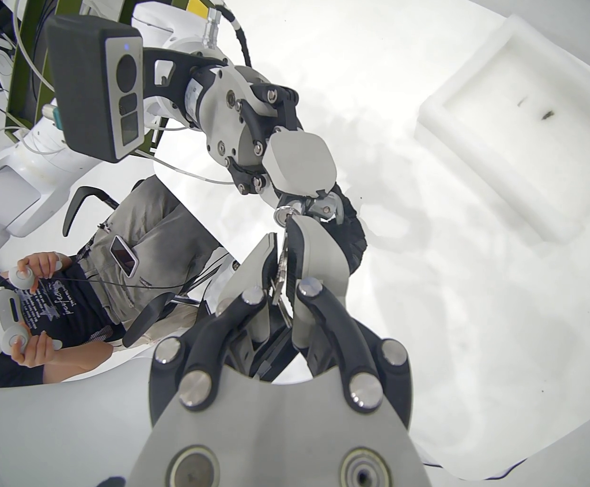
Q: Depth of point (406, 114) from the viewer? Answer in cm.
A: 34.5 centimeters
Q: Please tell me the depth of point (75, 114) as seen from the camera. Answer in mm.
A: 105 millimeters
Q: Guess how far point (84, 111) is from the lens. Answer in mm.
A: 104 millimeters
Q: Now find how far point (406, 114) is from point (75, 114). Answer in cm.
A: 40.2 centimeters
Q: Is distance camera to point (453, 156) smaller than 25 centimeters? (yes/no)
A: no
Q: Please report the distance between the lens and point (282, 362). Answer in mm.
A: 835 millimeters
